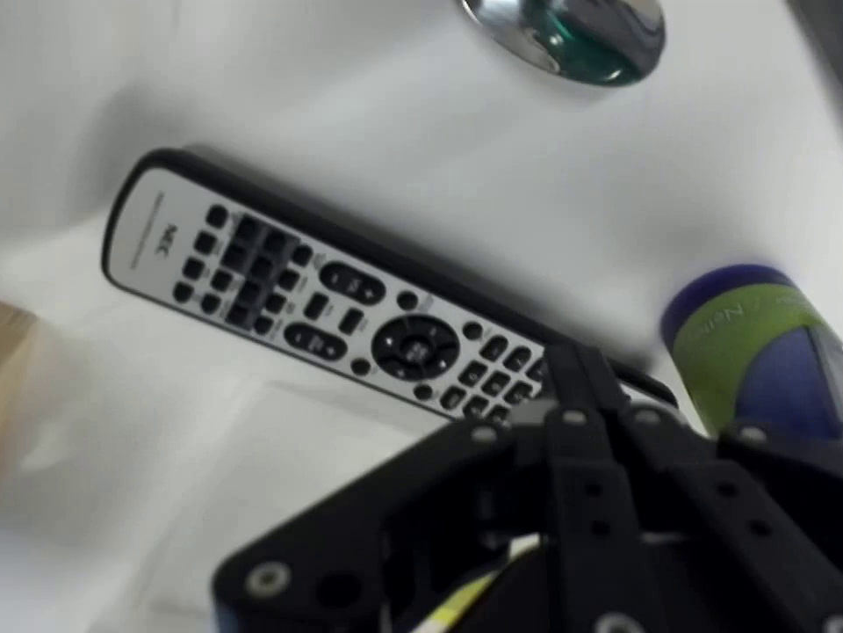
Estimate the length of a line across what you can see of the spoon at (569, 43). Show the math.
True size ~ 4.3 cm
Edge pixels: (498, 43), (665, 43)
Size in pixels = 665 - 498 = 167 px
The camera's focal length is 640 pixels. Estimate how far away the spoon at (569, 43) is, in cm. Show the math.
Depth = focal length * true size / size in pixels = 640 * 4.3 / 167 = 16.5 cm
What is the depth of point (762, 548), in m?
0.084
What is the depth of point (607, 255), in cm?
22.8
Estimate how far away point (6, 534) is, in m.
0.304
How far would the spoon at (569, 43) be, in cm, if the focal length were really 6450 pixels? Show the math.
Depth = focal length * true size / size in pixels = 6450 * 4.3 / 167 = 166.1 cm
